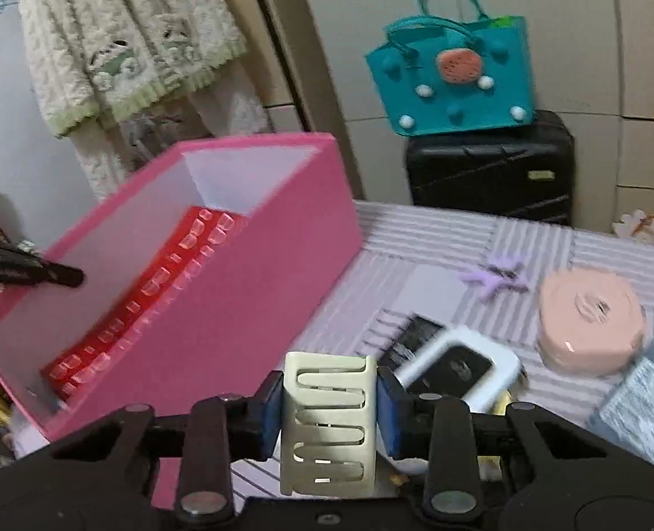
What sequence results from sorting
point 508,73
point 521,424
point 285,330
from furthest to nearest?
point 508,73 → point 285,330 → point 521,424

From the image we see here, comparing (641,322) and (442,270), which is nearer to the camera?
(641,322)

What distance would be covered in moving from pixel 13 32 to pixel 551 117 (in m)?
1.649

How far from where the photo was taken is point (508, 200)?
0.794 meters

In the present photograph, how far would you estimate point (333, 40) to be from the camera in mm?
927

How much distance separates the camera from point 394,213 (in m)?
0.413

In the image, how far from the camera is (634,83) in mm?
692

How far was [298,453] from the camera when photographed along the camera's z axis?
0.119 m

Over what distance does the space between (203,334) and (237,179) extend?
0.622 ft

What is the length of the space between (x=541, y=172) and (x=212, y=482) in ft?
2.710

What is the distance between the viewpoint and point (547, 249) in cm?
31.8

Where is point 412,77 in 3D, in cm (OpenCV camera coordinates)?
(16.4, -36.5, 75.1)

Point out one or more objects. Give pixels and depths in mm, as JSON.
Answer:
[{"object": "striped sheet", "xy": [447, 244], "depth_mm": 355}, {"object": "grey packet", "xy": [652, 403], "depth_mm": 185}, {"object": "pink round case", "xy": [588, 315], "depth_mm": 227}, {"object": "teal bag", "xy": [453, 73], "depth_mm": 689}, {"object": "pink box", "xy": [231, 301], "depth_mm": 252}, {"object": "black suitcase", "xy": [493, 170], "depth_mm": 767}]

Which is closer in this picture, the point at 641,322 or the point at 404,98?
the point at 641,322

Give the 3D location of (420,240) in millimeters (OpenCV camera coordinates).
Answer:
(82, -22, 369)

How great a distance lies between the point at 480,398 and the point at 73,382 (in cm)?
32.3

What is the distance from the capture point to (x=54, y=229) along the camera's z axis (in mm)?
1355

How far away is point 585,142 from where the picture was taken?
0.846 metres
